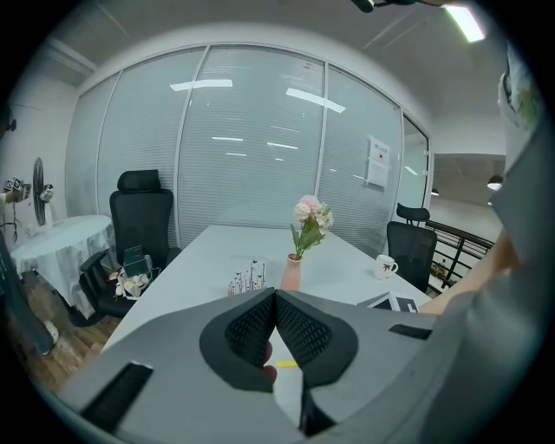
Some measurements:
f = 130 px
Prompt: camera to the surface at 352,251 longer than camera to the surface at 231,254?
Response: yes

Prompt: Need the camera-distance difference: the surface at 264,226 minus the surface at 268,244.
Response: approximately 32.0 cm

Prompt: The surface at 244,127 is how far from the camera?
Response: approximately 82.3 cm

